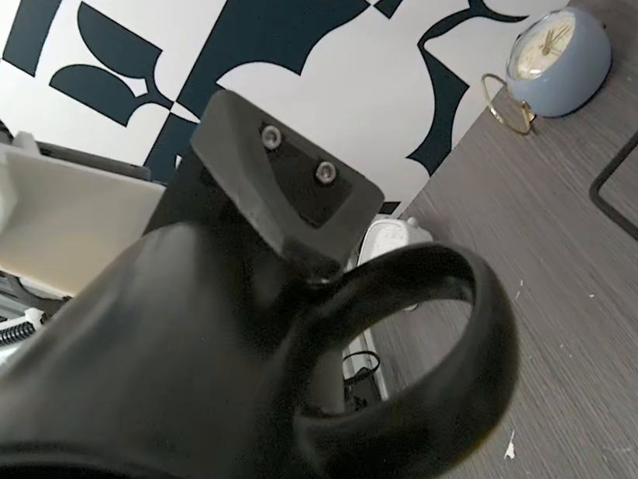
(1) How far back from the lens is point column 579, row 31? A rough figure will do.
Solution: Around 44 centimetres.
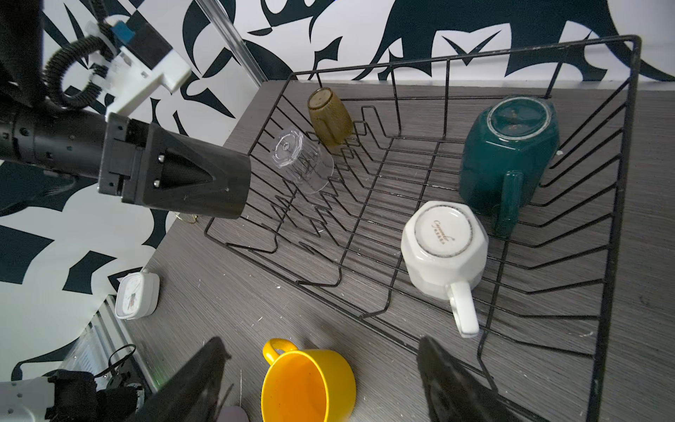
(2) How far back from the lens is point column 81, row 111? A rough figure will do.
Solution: Around 21 centimetres.
